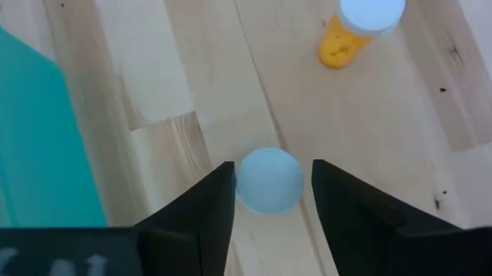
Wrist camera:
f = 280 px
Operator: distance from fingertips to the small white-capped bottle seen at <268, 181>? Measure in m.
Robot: 0.004m.
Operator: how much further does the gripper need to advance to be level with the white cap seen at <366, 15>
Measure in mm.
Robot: 25mm.
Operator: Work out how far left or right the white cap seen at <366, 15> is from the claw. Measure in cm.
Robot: Right by 3.9cm.
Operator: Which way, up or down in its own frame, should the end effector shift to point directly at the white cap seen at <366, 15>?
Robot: Up.
